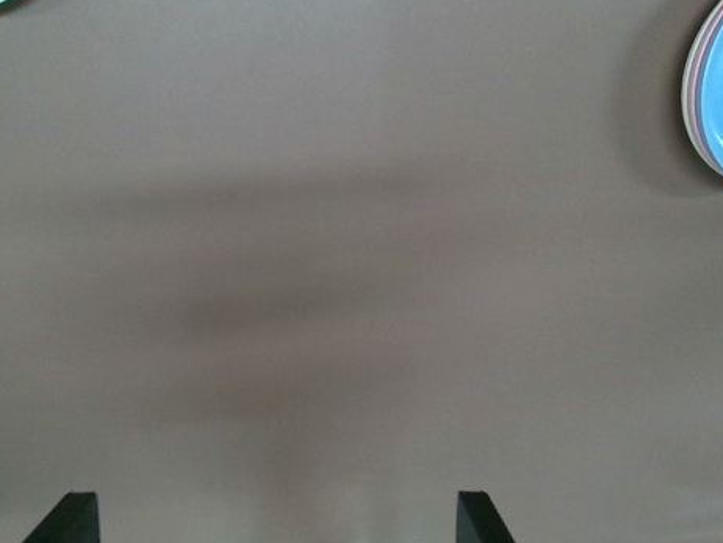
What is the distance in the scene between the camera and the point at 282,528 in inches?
26.22

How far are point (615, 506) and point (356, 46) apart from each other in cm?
59.3

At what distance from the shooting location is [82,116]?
0.491 meters

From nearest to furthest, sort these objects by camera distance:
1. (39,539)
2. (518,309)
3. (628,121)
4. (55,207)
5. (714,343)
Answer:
1. (39,539)
2. (55,207)
3. (628,121)
4. (518,309)
5. (714,343)

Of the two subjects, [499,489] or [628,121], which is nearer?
[628,121]

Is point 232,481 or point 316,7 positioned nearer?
point 316,7

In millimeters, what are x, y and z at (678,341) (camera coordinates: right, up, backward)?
(332, -74, -659)

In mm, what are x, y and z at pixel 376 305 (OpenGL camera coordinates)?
(13, -33, -591)

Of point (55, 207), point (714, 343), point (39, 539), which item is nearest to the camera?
point (39, 539)

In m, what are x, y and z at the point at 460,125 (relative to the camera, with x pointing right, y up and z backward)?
(0.087, 0.129, -0.546)

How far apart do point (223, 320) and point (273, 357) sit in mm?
63

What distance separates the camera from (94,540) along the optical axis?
0.143 metres

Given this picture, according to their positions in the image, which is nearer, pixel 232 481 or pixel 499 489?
pixel 232 481

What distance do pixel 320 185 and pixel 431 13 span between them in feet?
0.560

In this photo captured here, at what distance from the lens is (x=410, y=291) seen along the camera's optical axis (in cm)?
59.1

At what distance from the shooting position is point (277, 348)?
590 millimetres

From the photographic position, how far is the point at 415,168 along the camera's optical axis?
551mm

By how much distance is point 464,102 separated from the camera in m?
0.539

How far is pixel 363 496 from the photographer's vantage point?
2.187 ft

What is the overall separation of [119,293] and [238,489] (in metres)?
0.250

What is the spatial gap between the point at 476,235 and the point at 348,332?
154 mm

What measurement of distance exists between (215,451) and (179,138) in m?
0.320

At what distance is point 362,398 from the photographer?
62.4cm
